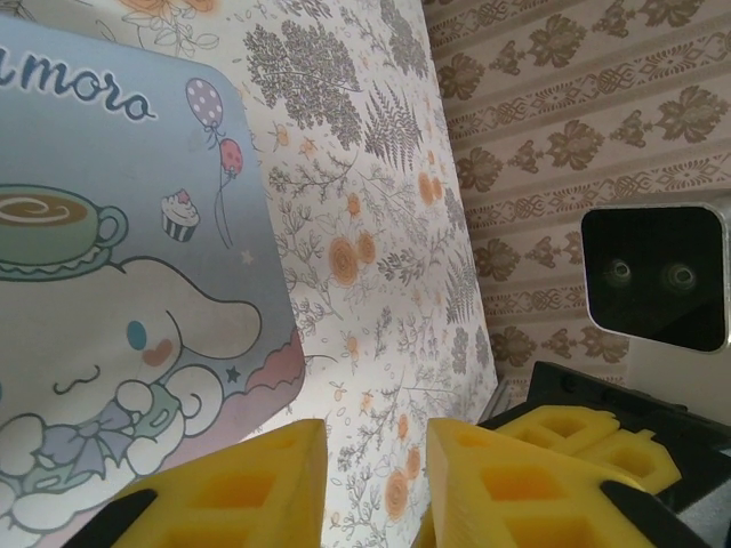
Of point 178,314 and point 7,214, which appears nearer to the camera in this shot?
point 7,214

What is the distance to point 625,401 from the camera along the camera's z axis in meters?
0.137

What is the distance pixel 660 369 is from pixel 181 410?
0.490 ft

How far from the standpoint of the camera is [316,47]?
1.199ft

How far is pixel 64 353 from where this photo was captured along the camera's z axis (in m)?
0.105

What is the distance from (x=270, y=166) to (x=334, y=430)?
188mm

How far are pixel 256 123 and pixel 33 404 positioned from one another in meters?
0.228

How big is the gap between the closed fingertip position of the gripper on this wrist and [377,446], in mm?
287

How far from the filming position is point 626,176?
0.589 meters

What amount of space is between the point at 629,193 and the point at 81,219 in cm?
64.4

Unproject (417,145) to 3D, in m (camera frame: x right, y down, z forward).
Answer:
(0.057, -0.154, 0.530)

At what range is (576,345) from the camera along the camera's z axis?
657mm

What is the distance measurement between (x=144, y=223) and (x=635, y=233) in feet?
0.471

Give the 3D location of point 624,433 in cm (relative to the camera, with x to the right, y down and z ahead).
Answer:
(6.6, 4.1, 11.5)

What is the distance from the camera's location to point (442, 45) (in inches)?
26.27

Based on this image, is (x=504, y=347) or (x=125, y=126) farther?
(x=504, y=347)

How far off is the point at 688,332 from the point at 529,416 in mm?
51

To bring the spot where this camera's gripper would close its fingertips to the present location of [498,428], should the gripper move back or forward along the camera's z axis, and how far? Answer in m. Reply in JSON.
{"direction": "forward", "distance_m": 0.029}

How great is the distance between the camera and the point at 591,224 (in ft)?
0.466

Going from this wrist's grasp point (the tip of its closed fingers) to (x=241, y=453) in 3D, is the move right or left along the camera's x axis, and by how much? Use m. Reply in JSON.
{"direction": "left", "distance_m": 0.023}

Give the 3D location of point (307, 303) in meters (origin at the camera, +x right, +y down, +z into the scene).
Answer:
(-0.043, 0.020, 0.308)

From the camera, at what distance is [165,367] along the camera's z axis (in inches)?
5.02

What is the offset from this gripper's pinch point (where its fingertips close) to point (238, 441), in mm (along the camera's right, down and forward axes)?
(-45, 21, 53)

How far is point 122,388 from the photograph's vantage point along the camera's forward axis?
0.116 meters

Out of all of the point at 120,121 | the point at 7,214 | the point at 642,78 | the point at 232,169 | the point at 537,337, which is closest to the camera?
the point at 7,214

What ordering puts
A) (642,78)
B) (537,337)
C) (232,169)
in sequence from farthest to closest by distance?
(537,337), (642,78), (232,169)
